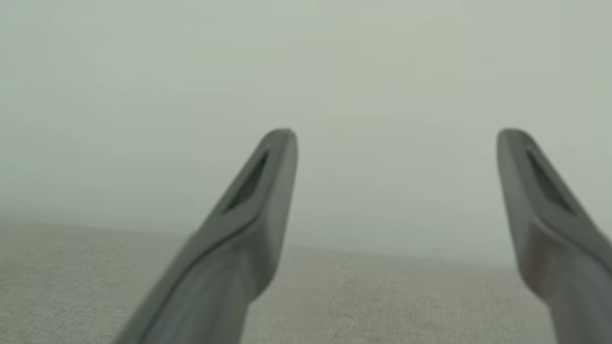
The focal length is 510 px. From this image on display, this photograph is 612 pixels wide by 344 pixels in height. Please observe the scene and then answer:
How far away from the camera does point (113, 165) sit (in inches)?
29.89

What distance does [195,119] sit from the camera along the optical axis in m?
0.697

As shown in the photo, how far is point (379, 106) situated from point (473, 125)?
0.390 ft

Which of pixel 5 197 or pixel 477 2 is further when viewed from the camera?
pixel 5 197

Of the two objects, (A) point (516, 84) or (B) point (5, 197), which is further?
(B) point (5, 197)

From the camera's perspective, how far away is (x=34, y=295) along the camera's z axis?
0.450m

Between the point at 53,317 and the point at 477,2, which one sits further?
the point at 477,2

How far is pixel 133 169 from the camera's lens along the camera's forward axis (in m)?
0.752

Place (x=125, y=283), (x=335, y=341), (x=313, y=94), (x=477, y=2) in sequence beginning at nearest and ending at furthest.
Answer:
(x=335, y=341) → (x=125, y=283) → (x=477, y=2) → (x=313, y=94)

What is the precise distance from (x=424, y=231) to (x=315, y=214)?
147mm

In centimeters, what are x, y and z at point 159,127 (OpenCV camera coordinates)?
(-19.5, -6.3, 71.7)

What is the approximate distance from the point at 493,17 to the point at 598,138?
7.69 inches

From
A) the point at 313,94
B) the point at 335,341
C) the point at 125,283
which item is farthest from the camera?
the point at 313,94

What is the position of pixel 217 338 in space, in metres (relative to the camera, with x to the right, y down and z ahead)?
(-0.012, 0.023, 0.077)

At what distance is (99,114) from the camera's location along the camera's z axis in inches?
28.99

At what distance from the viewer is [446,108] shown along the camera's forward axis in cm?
59.9

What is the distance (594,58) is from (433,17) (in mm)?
194

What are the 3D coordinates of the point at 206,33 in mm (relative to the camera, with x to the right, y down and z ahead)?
(-126, -177, 652)

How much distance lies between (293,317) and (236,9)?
15.42 inches

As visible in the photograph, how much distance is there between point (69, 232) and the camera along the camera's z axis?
1.881 ft

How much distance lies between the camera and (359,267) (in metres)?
0.484

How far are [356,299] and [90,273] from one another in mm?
234

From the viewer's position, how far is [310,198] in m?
0.688
